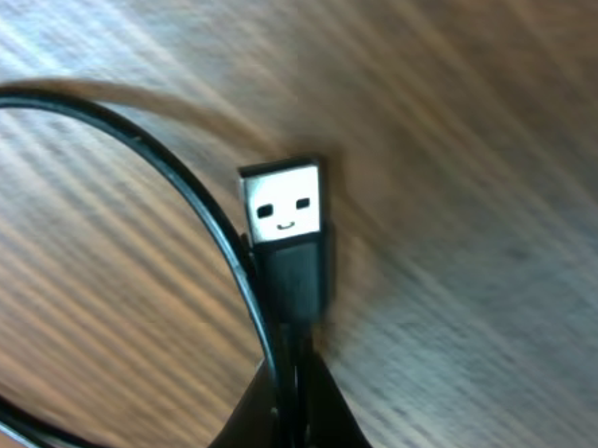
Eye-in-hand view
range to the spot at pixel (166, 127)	7.6 cm
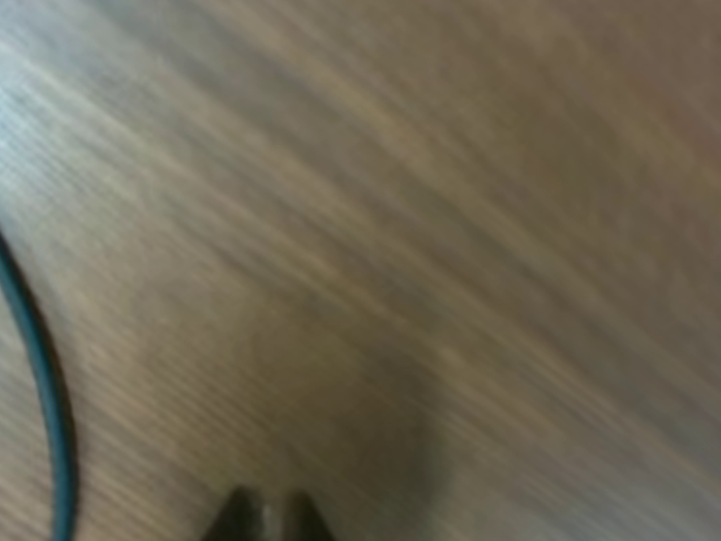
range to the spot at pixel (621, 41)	17.8 cm
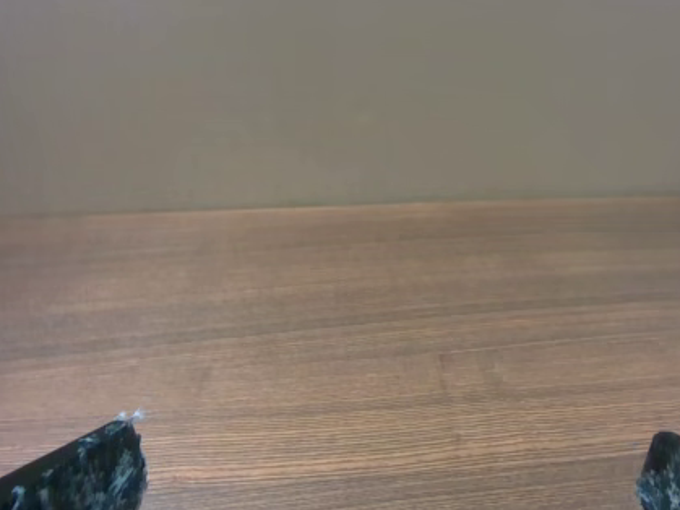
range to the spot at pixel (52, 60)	56.0 cm
